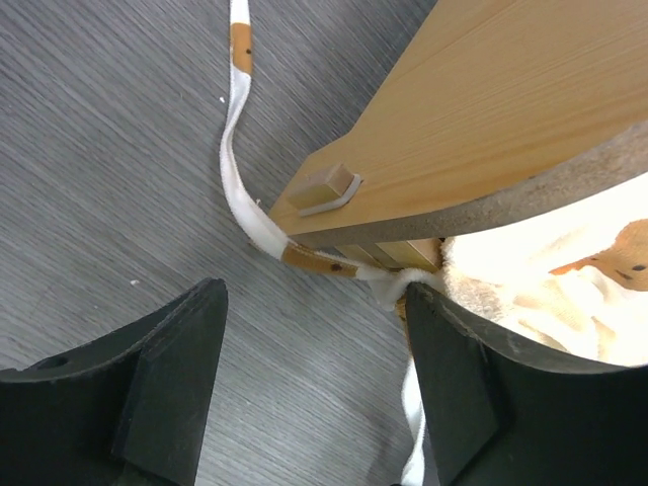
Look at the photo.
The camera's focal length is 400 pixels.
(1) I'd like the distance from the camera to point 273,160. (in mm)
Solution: 217
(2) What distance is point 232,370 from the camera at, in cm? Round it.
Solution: 20
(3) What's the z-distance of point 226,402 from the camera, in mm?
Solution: 199
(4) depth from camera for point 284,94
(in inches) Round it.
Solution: 9
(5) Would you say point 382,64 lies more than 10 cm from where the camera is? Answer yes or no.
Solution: yes
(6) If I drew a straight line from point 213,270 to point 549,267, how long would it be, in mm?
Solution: 148
